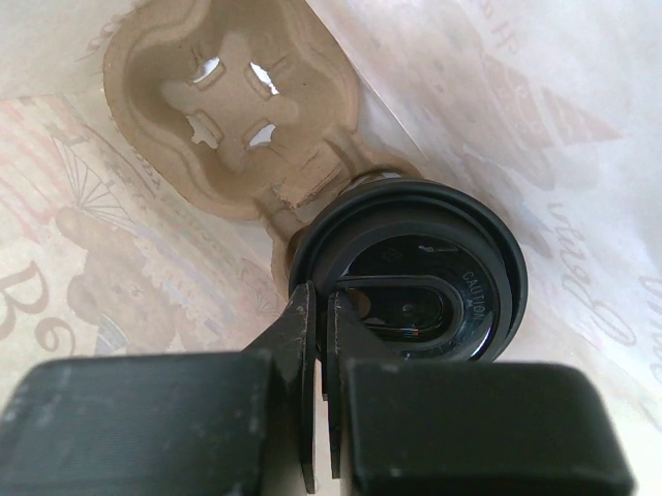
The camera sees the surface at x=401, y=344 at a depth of 0.147m.
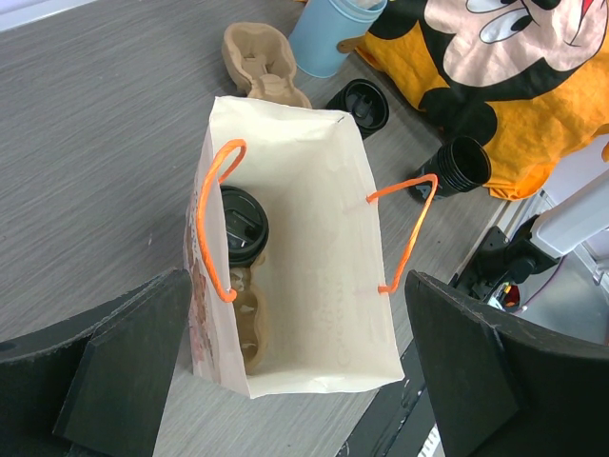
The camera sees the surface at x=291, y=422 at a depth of 0.485m.
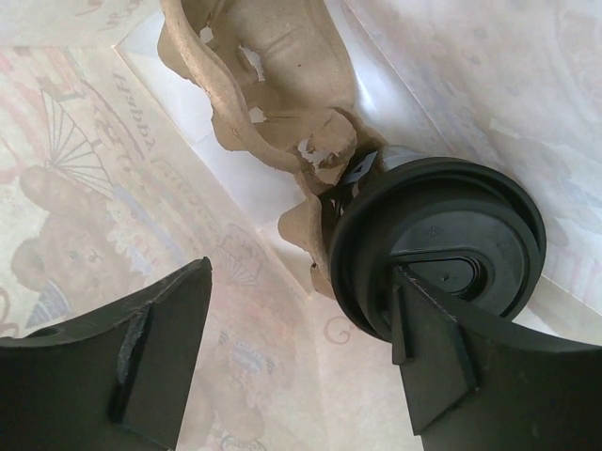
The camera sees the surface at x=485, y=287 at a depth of 0.140m.
